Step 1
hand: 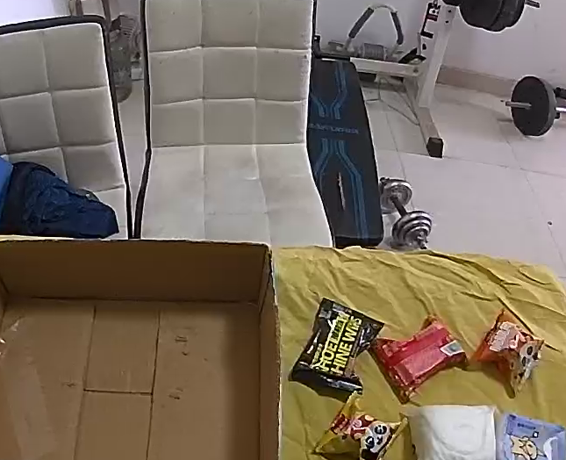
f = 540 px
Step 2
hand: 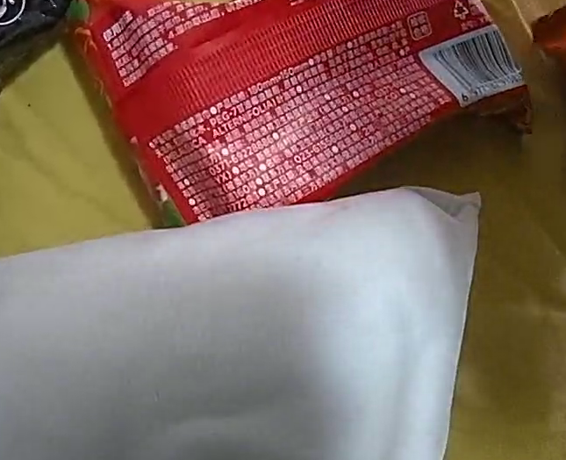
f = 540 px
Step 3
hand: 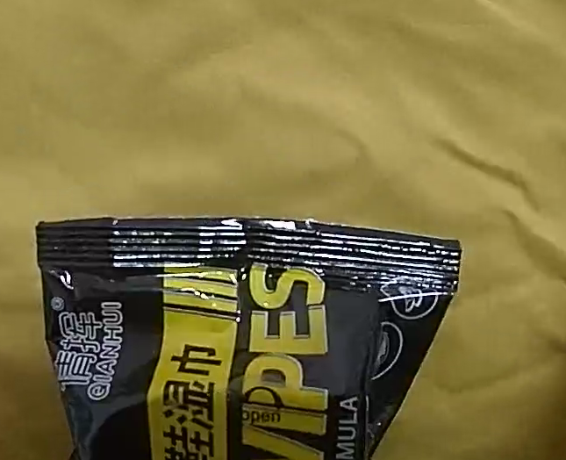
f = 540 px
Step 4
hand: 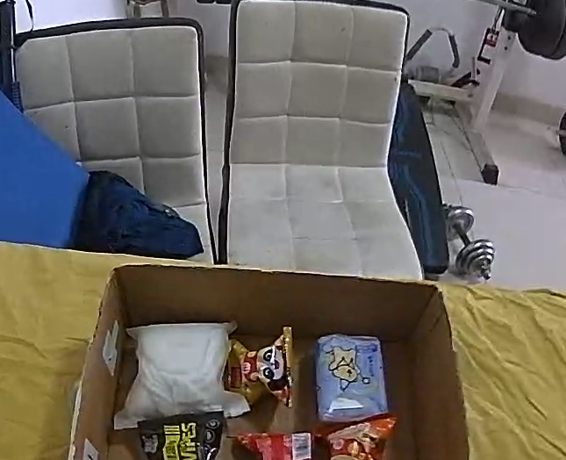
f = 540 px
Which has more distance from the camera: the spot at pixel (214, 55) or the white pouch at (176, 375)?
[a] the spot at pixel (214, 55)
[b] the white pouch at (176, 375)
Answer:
a
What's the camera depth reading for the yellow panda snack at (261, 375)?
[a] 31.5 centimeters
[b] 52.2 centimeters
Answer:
b
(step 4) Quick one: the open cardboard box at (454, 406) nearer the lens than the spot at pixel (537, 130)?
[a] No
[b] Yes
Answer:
b
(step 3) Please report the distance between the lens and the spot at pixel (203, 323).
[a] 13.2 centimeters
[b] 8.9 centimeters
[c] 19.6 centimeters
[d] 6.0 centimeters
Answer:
b
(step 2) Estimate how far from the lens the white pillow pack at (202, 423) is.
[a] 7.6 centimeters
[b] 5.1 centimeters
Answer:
a
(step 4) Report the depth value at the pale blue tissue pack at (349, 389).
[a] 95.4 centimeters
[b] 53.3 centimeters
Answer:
b
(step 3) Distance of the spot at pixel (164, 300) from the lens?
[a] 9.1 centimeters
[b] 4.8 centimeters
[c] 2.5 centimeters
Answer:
a
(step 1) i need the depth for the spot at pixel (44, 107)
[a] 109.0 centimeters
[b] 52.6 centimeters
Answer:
a
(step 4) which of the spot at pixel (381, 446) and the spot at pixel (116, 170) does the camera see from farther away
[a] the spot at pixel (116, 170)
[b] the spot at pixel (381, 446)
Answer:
a
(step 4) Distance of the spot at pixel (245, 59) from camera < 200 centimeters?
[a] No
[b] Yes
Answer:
b
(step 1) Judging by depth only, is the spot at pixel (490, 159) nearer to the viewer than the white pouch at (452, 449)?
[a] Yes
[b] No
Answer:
b
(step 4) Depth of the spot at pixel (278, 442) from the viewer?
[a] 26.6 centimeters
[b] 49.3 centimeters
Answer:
b
